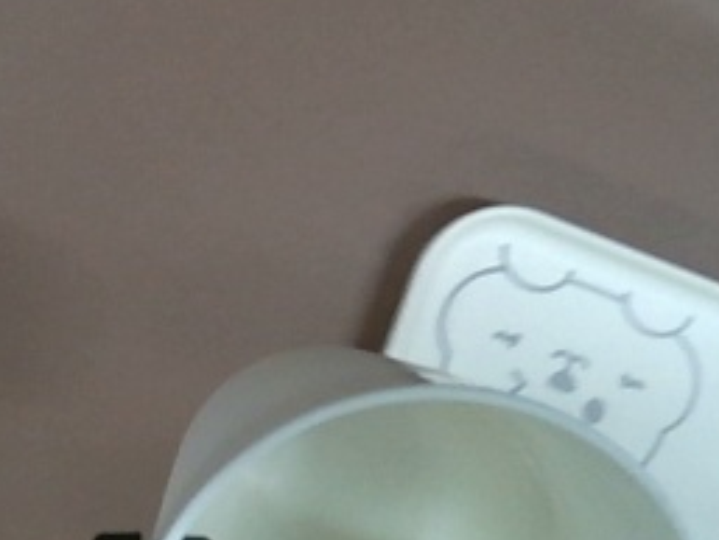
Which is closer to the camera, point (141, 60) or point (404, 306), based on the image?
point (141, 60)

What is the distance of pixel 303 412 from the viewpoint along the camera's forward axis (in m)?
0.155

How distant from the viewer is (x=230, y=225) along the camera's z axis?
1.188 ft

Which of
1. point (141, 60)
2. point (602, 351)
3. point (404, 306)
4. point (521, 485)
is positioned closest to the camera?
point (521, 485)

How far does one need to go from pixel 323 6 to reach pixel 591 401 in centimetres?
17.0

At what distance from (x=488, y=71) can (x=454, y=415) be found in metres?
0.197

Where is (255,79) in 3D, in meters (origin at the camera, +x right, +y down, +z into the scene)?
(-0.035, -0.064, 0.360)

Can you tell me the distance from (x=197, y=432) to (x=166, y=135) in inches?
6.69

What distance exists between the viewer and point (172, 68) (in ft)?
1.152

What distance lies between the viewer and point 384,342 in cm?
38.1

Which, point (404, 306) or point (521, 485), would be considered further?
point (404, 306)

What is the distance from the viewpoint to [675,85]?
40.3 cm

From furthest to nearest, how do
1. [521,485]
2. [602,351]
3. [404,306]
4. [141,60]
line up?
[602,351] > [404,306] > [141,60] > [521,485]

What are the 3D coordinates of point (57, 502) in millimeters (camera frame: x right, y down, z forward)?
(-101, 77, 355)

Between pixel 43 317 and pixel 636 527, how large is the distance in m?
0.226

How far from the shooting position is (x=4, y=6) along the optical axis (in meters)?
0.334

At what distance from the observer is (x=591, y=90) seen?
39.4 cm

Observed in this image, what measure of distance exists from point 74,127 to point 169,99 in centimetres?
3.3

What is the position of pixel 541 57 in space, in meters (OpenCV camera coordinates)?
(0.062, -0.075, 0.388)

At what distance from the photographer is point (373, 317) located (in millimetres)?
380

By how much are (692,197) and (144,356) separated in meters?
0.206

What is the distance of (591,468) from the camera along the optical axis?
18.0 centimetres

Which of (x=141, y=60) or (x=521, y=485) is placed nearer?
(x=521, y=485)
